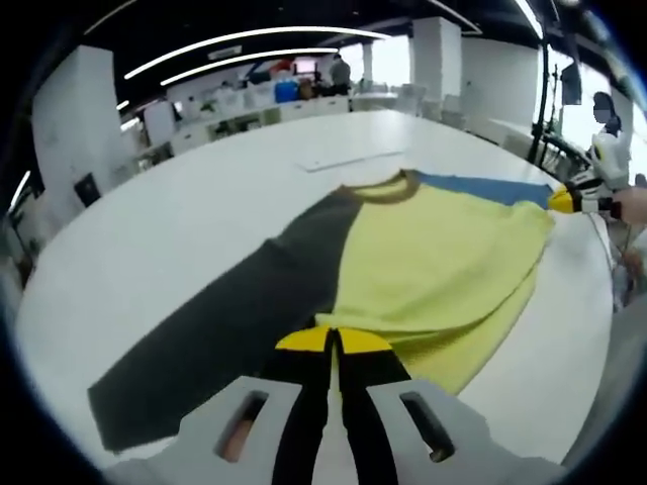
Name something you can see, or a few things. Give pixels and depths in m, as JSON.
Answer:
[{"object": "round white table", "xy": [152, 222], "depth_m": 0.300}, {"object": "dark grey sleeve", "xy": [233, 323], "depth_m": 0.156}, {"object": "garment", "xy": [425, 263], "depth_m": 0.195}]

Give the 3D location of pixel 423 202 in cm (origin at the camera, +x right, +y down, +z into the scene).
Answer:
(12.8, -4.8, 28.2)

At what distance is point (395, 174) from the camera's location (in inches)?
13.84

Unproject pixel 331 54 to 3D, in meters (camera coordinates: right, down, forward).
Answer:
(-0.046, -5.365, 4.607)

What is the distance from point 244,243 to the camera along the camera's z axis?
241 mm

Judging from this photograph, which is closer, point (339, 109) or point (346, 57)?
point (339, 109)

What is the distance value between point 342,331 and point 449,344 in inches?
3.59

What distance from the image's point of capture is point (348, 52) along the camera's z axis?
14.697ft

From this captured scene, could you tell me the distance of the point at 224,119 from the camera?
172.4 centimetres

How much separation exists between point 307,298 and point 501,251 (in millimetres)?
222

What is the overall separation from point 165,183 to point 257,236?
45.7cm

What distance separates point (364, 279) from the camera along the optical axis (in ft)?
0.614

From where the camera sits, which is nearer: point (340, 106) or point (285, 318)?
point (285, 318)

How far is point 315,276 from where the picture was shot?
0.635 feet

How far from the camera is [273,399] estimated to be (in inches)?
2.03

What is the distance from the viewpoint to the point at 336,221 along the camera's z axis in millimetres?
254

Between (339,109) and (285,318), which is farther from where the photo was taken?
(339,109)

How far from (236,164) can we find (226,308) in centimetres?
41.2
